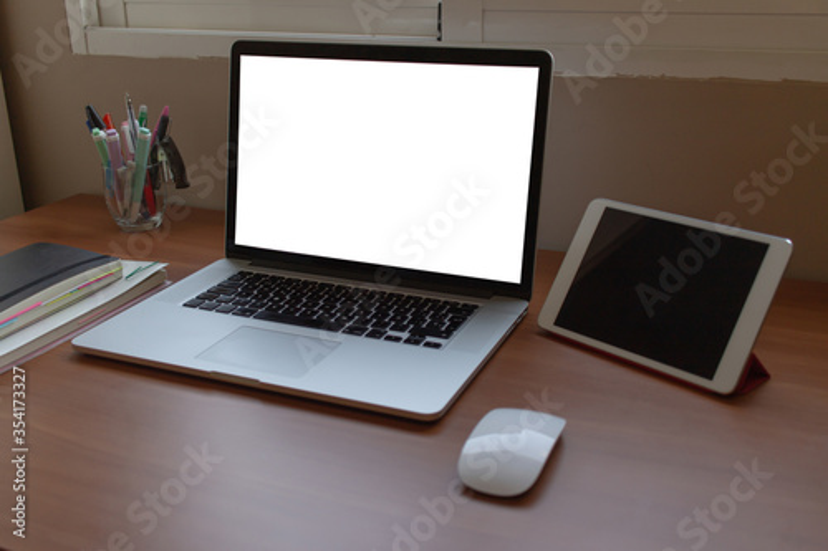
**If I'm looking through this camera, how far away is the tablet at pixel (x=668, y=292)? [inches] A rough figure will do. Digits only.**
41

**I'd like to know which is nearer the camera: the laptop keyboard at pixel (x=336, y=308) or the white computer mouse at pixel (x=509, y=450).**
white computer mouse

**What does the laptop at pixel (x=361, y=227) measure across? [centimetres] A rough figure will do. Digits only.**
38

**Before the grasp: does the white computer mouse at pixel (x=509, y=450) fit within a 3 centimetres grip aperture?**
no

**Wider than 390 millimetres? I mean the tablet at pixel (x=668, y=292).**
no

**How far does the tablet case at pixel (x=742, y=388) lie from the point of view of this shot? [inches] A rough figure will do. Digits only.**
39

